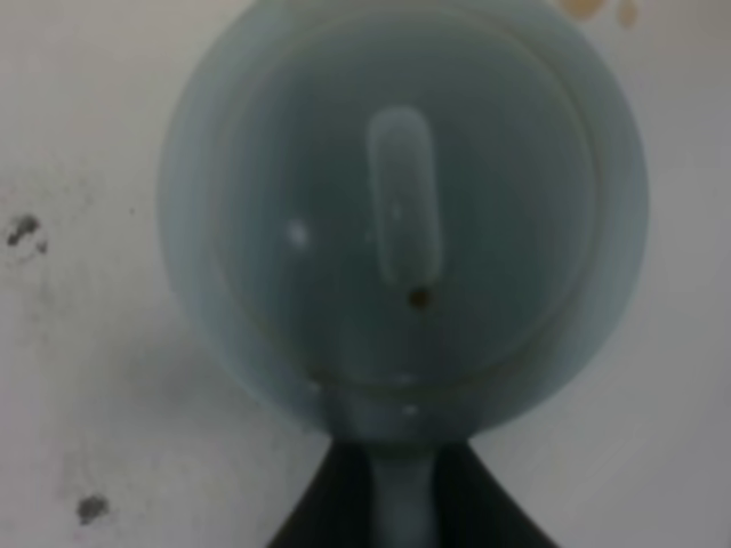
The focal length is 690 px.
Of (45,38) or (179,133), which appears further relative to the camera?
(179,133)

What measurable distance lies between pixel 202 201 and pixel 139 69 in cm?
3.8

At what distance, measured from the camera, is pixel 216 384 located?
8.46 inches

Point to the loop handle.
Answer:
(401, 473)

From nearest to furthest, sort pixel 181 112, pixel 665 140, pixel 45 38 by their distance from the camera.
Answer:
pixel 45 38 → pixel 181 112 → pixel 665 140

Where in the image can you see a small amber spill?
[588,10]

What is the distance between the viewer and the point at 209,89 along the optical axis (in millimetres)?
189

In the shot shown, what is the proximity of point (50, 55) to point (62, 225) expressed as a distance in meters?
0.04

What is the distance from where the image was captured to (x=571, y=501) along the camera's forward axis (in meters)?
0.33

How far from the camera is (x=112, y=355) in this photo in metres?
0.20

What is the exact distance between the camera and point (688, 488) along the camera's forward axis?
36.4cm

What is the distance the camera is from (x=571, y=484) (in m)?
0.32

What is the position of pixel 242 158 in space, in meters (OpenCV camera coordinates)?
(-0.034, -0.034, 0.193)

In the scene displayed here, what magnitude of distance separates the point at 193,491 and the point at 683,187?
0.23 m

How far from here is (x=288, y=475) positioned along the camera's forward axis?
0.783 feet

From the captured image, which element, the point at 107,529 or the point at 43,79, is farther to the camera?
the point at 107,529

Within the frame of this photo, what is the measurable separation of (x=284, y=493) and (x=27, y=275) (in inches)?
4.47

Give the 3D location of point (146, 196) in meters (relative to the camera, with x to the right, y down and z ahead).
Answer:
(-0.059, -0.022, 0.189)

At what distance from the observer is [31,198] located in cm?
17.5
